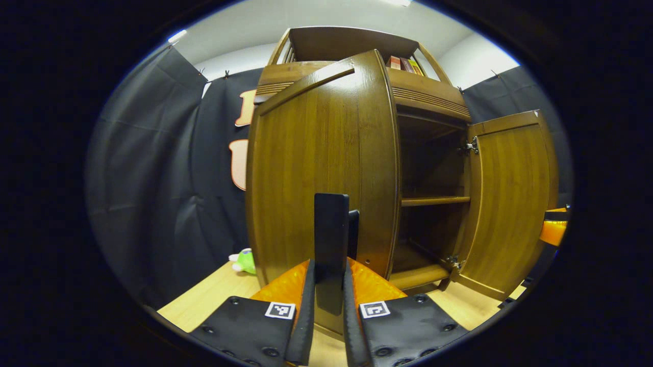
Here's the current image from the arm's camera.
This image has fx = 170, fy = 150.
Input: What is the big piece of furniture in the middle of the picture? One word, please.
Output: Cabinet
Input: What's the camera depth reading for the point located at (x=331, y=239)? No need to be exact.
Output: Roughly 0.11 m from the viewpoint.
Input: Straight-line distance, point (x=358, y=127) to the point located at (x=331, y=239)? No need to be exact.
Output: Around 0.13 m, point to point.
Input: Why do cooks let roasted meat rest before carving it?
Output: Resting helps the meat hold on to its juices, so less runs out when it is cut.
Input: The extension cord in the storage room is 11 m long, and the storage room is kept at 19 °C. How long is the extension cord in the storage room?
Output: 11 m
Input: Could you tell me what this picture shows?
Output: A fisheye view from a gripper camera shows a wooden cabinet on a light wooden surface, with dark curtains hanging behind it.
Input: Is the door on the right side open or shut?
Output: Wide open
